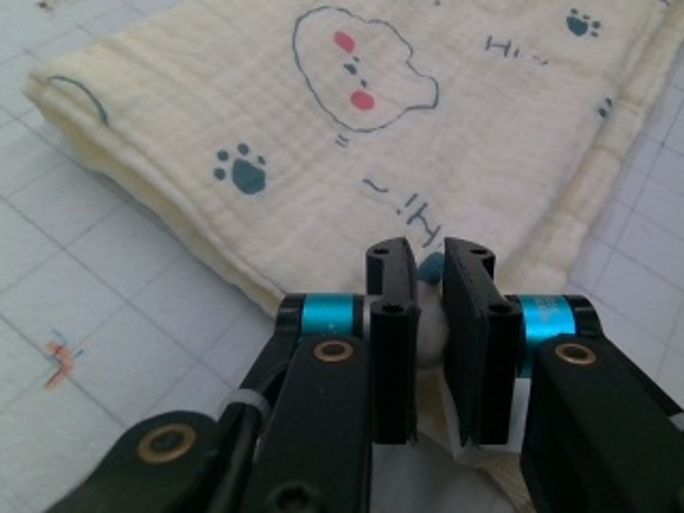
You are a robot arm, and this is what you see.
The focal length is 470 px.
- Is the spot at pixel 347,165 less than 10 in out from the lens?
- yep
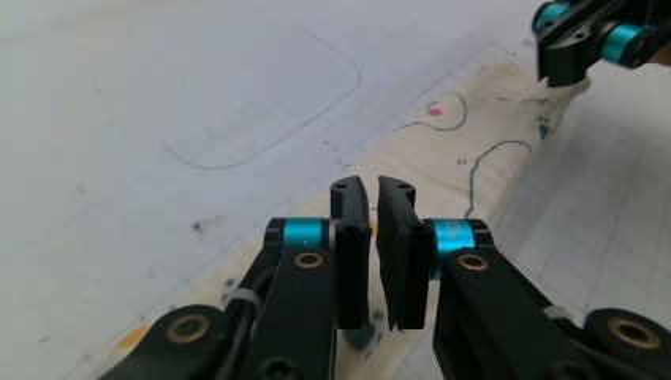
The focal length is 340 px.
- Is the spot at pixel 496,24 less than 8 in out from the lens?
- nope
